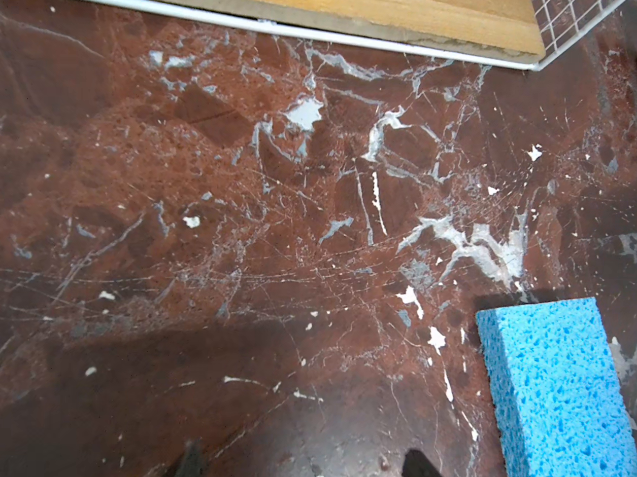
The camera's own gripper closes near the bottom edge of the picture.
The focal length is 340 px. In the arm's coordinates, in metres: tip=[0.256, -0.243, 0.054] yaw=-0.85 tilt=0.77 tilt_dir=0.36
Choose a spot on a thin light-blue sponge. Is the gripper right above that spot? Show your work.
Thin light-blue sponge: pixel (555, 421)
Where the gripper would land: (260, 441)
Gap right in the picture ≈ 0.147 m
Gap up in the picture ≈ 0.000 m
Picture right, in the arm's axes = (cos(yaw), sin(yaw)) = (cos(-0.85), sin(-0.85)) = (0.660, -0.751)
Picture up, in the arm's axes = (-sin(yaw), cos(yaw)) = (0.751, 0.660)
Move = gap right · picture right + gap up · picture up = 0.147 · (0.660, -0.751) + 0.000 · (0.751, 0.660) = (0.097, -0.110) m
Target = tip + move = (0.256, -0.243) + (0.097, -0.110) = (0.353, -0.353) m
Distance to move = √(0.097² + (-0.110)²) = 0.147 m
Lined up (within 0.02 m)? 0.147 ≥ 0.02, so no
